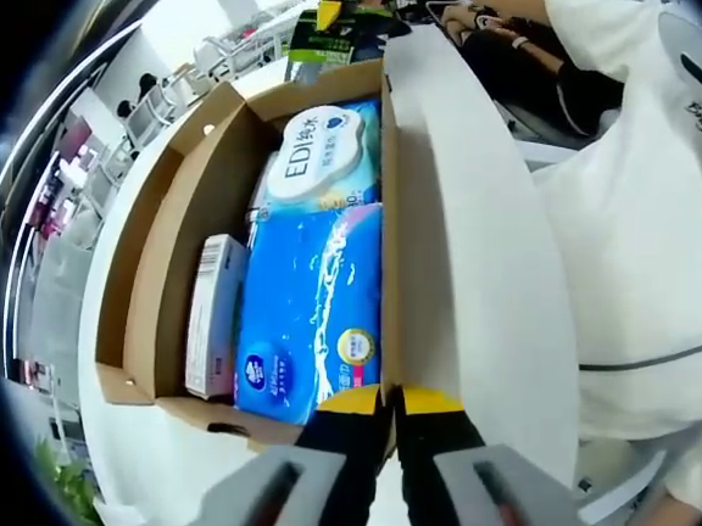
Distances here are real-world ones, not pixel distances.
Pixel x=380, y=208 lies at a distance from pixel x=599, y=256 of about 7 in.
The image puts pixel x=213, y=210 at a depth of 8 in.
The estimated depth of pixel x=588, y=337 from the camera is 5 in.
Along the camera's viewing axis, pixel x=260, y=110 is 9 in out.
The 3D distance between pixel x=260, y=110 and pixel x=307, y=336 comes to 10 in.
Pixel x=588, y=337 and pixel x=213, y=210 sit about 13 in from each other.
